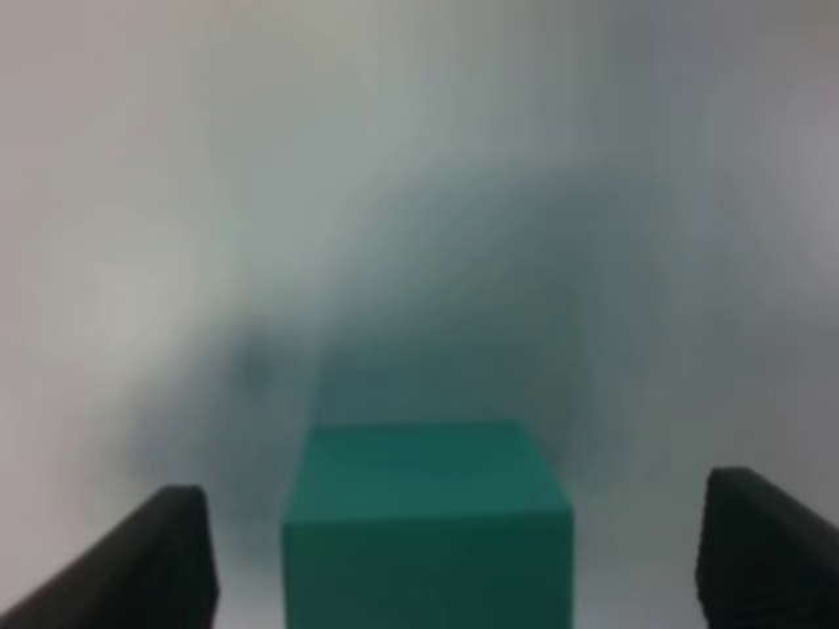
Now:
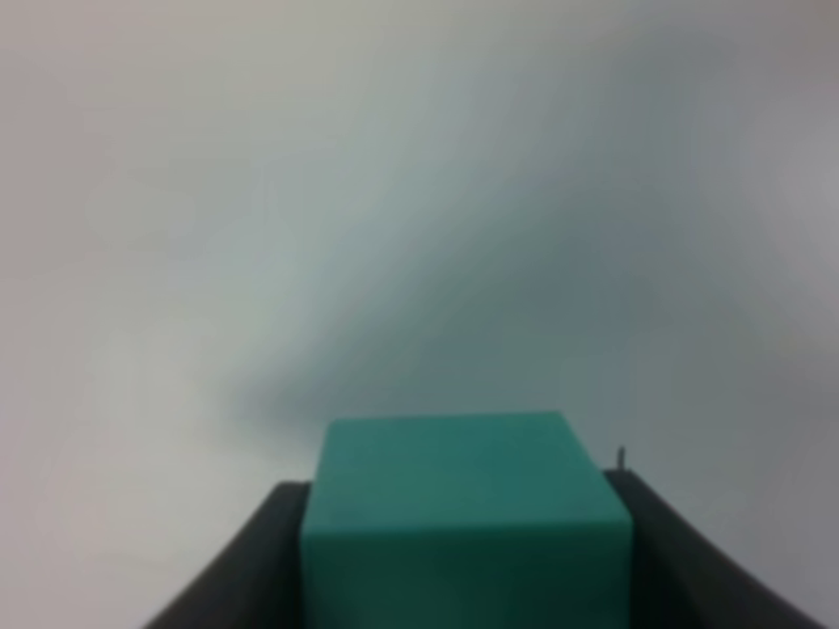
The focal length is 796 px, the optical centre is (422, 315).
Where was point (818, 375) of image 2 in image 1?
[783, 382]
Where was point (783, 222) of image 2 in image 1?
[750, 190]
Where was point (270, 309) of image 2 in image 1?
[86, 289]
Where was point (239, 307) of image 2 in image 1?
[44, 285]
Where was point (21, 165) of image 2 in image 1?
out of view
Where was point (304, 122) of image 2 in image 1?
[128, 38]
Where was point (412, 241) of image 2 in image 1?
[276, 203]
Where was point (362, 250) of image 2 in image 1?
[209, 214]
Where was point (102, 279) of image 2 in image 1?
out of view
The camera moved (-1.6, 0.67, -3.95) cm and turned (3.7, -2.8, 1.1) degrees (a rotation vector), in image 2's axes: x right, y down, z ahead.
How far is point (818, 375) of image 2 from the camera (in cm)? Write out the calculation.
Same point in image 1: (783, 382)
Lens distortion: small
Without the rotation = (783, 382) rotated by (-3.7, 2.8, -1.1) degrees = (836, 429)
Disparity in y = 429 - 375 = 54 px
Pixels from centre = 429 - 315 = 114 px
Depth = (focal length · move down - pixels from centre · move ahead) / disparity = (796 · 0.67 - 114 · (-3.95)) / 54 = (533.32 - (-450.3)) / 54 = 983.62 / 54 = 18.2 cm
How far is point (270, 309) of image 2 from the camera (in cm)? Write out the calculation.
Same point in image 1: (86, 289)
Lens distortion: small
Without the rotation = (86, 289) rotated by (-3.7, 2.8, -1.1) degrees = (131, 346)
Disparity in x = 131 - 270 = -139 px
Pixels from centre = 131 - 422 = -291 px
Depth = (focal length · move right - pixels from centre · move ahead) / disparity = (796 · (-1.6) - (-291) · (-3.95)) / (-139) = (-1273.6 - 1149.45) / (-139) = -2423.05 / (-139) = 17.4 cm
